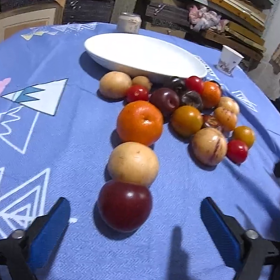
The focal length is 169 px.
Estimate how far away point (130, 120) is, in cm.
15.2
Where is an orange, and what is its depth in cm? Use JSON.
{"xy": [140, 122], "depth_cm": 15.3}
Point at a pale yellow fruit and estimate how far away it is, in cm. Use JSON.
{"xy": [133, 163], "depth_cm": 13.3}
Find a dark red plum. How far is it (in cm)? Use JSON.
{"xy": [125, 206], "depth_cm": 10.4}
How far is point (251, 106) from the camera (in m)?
0.327
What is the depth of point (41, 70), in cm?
24.3
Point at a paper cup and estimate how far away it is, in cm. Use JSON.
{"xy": [229, 59], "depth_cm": 38.5}
